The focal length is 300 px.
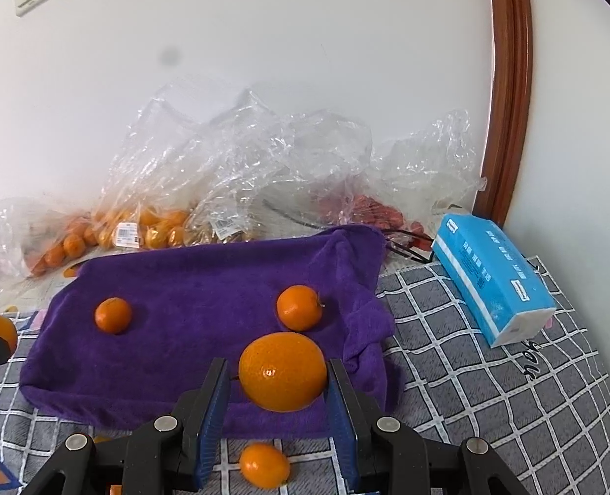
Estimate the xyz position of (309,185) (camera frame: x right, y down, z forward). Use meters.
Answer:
(0.006, -0.072, 0.350)

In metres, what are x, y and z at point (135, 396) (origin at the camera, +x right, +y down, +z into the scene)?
(-0.147, 0.126, 0.210)

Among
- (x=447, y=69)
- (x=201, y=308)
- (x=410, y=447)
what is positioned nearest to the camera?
(x=410, y=447)

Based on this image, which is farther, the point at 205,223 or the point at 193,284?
the point at 205,223

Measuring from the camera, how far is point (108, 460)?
0.05m

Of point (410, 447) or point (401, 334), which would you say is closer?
point (410, 447)

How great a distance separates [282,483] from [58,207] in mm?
586

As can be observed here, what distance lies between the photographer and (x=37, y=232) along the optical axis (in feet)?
1.03

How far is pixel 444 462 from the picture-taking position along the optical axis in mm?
58

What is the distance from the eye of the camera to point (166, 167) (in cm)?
39.1

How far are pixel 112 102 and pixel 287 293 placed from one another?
0.41m

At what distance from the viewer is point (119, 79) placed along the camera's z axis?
1.153 feet

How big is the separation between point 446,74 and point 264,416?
545 millimetres

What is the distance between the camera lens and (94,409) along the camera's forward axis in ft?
0.56

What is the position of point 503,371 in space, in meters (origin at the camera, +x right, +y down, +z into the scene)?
(0.193, 0.108, 0.227)

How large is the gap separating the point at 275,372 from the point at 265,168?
292mm

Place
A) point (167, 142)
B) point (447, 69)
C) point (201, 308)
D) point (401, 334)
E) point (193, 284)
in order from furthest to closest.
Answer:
1. point (447, 69)
2. point (167, 142)
3. point (193, 284)
4. point (201, 308)
5. point (401, 334)

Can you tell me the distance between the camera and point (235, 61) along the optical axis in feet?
1.24

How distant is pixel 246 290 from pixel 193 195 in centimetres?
18.0

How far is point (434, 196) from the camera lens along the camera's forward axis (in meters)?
0.44

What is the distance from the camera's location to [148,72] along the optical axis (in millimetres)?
359

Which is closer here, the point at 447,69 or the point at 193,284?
the point at 193,284

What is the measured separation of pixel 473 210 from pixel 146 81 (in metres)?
0.63
